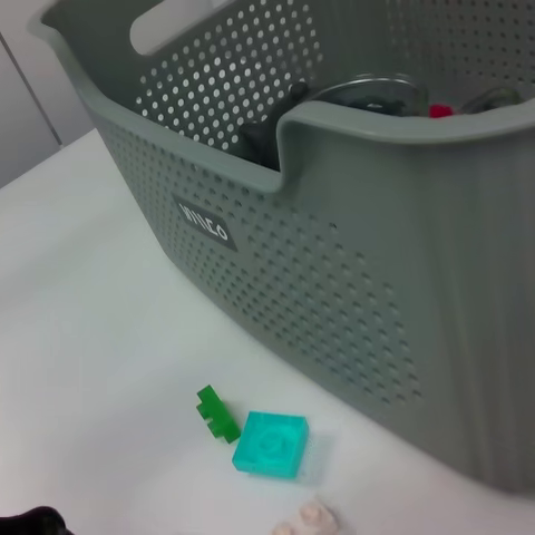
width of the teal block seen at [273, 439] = 3 cm
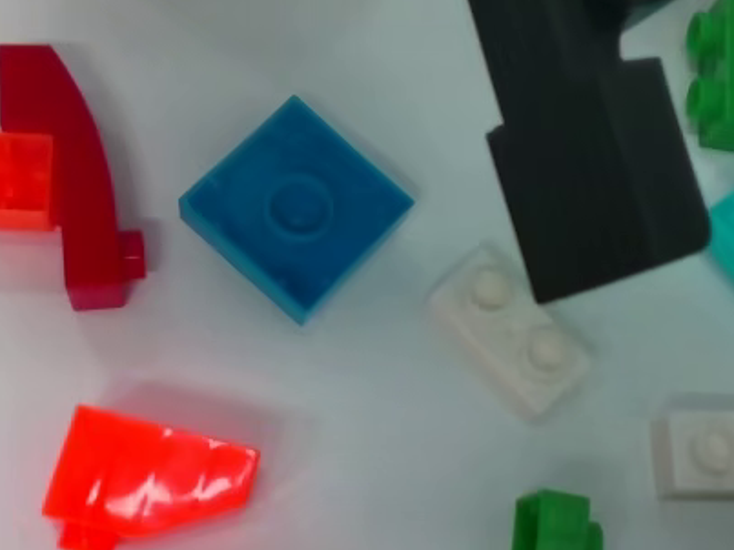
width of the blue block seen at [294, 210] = 3 cm
